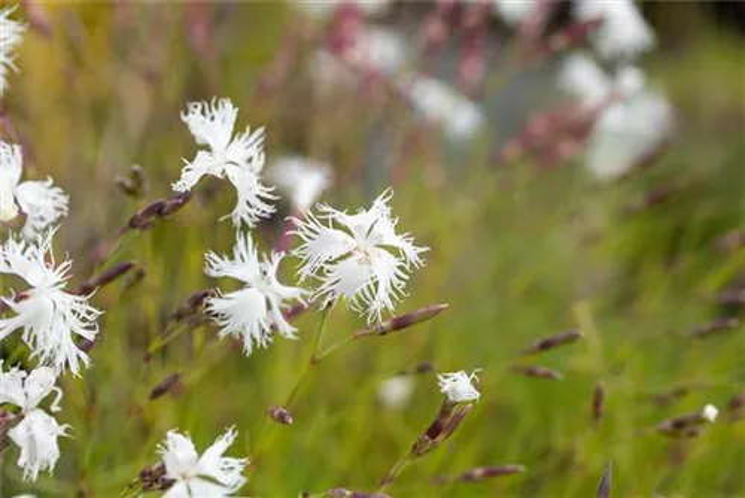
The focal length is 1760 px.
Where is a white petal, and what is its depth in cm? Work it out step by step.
Location: (37, 443)
Opposite edges: (35, 479), (39, 410)
Span in pixels = sqrt((39 - 35)^2 + (479 - 410)^2) = 69 px
Actual span: about 1.5 cm
Depth = focal length * actual span / span in pixels = 1760 * 1.5 / 69 = 38.3 cm
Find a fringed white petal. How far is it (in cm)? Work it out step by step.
Location: (40, 206)
Opposite edges: (35, 237), (45, 179)
Span in pixels = sqrt((45 - 35)^2 + (237 - 179)^2) = 59 px
Actual span: about 1.5 cm
Depth = focal length * actual span / span in pixels = 1760 * 1.5 / 59 = 44.7 cm
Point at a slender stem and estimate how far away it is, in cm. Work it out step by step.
Location: (298, 382)
Opposite edges: (252, 459), (330, 309)
Span in pixels = sqrt((330 - 252)^2 + (459 - 309)^2) = 169 px
Actual span: about 4.1 cm
Depth = focal length * actual span / span in pixels = 1760 * 4.1 / 169 = 42.7 cm
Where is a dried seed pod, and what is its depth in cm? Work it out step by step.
Location: (403, 321)
Opposite edges: (355, 337), (446, 306)
Span in pixels = sqrt((446 - 355)^2 + (337 - 306)^2) = 96 px
Actual span: about 2.3 cm
Depth = focal length * actual span / span in pixels = 1760 * 2.3 / 96 = 42.2 cm
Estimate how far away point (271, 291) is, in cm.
40.1
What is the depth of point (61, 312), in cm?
38.7
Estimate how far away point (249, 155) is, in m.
0.414
